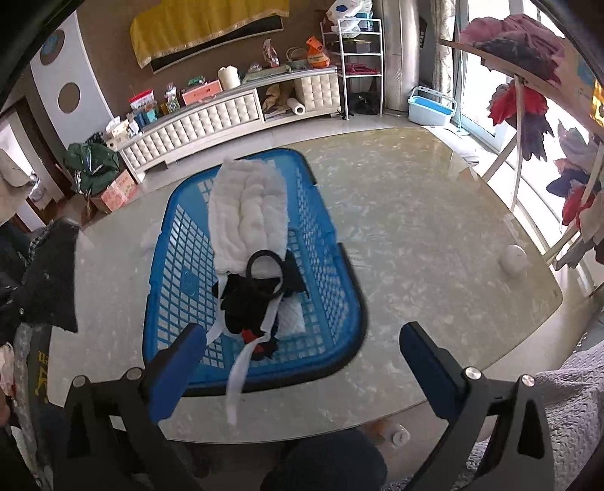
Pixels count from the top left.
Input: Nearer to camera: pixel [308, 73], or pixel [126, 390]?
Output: Pixel [126, 390].
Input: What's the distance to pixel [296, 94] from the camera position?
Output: About 139.4 centimeters.
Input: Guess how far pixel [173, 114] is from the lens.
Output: About 110.3 centimeters.
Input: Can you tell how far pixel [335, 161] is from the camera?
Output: About 44.4 centimeters.
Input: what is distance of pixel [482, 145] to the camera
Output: About 113.0 centimeters.
